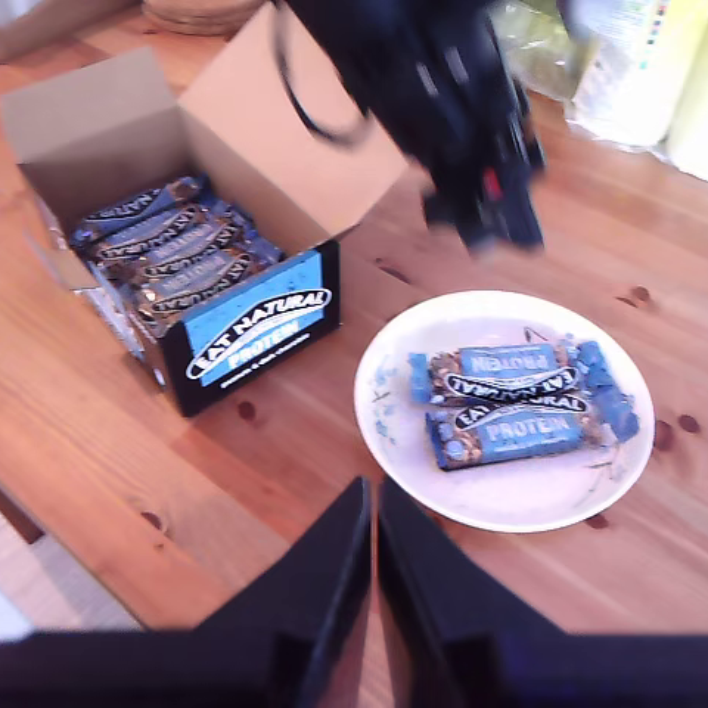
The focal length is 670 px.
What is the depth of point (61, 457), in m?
0.45
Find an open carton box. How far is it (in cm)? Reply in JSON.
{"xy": [255, 332], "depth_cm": 45.7}
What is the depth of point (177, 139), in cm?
61.1
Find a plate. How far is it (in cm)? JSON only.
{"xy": [390, 406], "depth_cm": 46.4}
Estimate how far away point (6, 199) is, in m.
0.63
